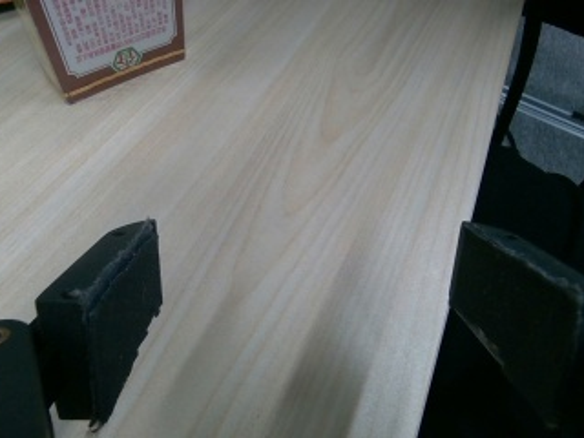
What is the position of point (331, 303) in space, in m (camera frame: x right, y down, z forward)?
(0.014, 0.030, 0.139)

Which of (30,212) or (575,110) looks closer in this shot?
(30,212)

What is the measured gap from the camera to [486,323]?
8.6 centimetres

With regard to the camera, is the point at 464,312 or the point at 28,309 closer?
the point at 464,312

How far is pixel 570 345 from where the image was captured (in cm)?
6.7

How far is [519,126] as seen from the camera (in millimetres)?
1143

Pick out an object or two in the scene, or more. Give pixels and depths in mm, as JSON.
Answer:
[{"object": "box", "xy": [112, 41], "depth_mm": 157}]

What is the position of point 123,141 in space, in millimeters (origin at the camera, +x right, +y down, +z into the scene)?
(-69, -32, 159)

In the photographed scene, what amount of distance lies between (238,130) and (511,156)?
8.88 inches

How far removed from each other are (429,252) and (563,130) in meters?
1.261

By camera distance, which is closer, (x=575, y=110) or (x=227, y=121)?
(x=227, y=121)

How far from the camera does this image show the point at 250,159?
0.165m

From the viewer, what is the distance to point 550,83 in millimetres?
1261

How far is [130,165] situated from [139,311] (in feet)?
0.292

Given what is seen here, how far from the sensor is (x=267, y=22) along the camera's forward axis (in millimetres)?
214

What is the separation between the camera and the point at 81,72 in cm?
15.7

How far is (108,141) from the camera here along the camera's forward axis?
0.158 metres

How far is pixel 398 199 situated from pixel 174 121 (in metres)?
0.101
